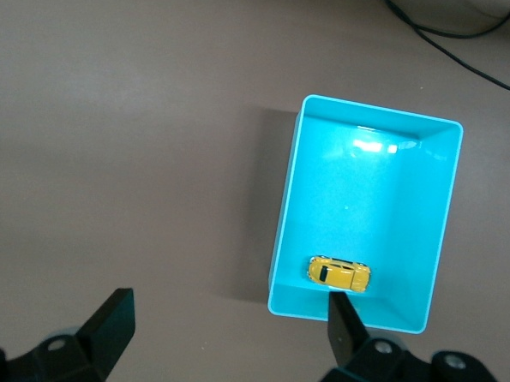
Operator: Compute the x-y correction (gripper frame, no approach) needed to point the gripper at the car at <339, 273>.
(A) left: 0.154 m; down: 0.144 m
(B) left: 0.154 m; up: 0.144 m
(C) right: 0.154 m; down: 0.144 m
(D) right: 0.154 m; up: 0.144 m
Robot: (C) right: 0.154 m; down: 0.144 m
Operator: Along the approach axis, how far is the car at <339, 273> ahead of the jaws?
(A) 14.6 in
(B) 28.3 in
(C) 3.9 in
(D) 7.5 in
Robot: (A) 14.6 in
